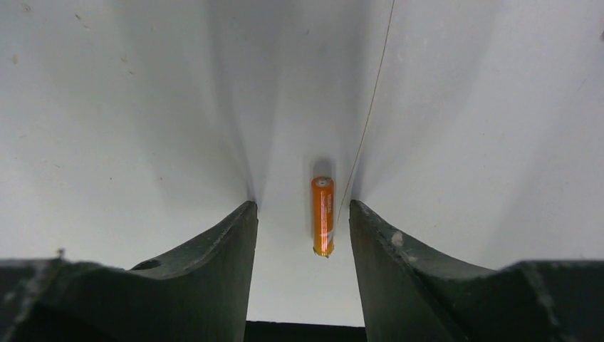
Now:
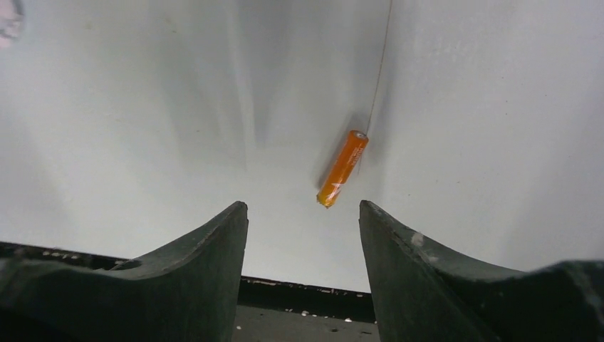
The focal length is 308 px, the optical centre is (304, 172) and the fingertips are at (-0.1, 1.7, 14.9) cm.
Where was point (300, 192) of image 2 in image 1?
[298, 243]
